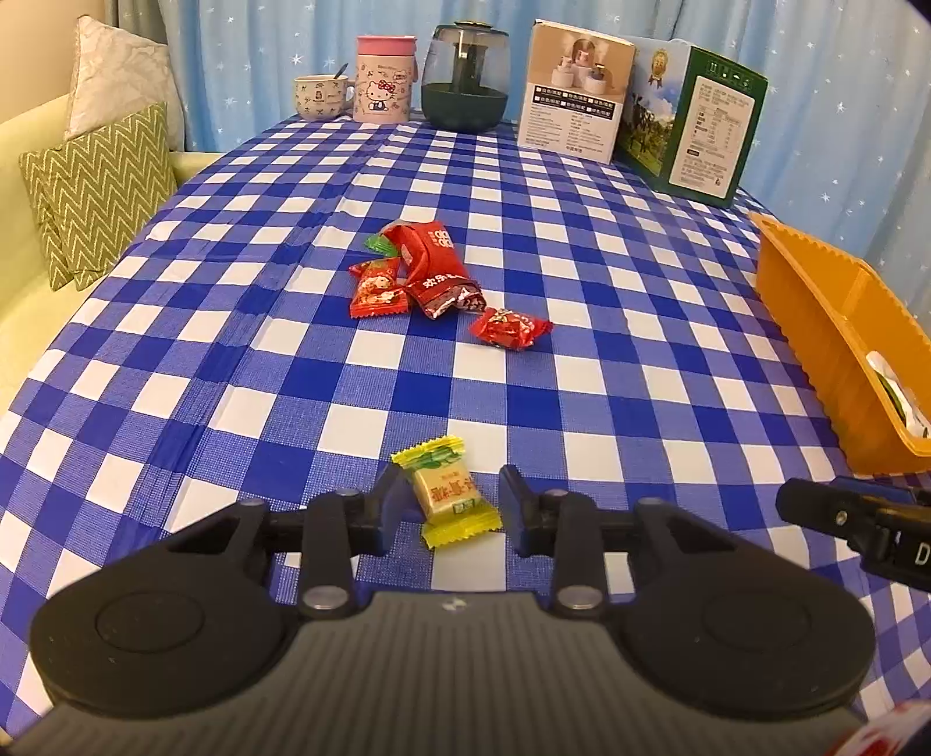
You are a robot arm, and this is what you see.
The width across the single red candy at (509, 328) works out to 2 centimeters.
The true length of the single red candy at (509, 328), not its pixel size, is 4 centimeters.
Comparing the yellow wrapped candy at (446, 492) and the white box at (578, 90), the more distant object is the white box.
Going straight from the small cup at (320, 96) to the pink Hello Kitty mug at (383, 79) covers 10 centimeters.
